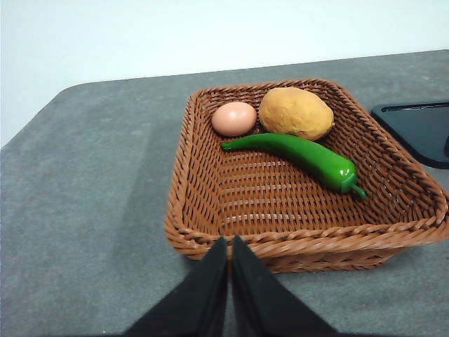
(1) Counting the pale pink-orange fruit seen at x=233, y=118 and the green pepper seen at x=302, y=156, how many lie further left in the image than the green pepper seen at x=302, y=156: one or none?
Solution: one
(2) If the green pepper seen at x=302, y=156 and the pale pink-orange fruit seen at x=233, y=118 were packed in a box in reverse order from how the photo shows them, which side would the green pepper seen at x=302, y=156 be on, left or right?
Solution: left
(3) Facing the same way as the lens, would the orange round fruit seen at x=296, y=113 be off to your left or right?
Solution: right
